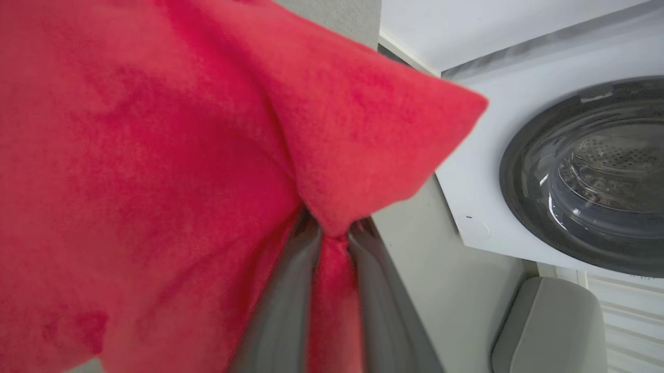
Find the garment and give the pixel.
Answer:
(155, 155)

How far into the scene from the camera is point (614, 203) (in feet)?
1.672

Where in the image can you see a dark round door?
[586,171]

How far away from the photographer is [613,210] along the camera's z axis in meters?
0.511

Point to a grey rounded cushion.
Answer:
[550,326]

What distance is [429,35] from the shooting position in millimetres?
563
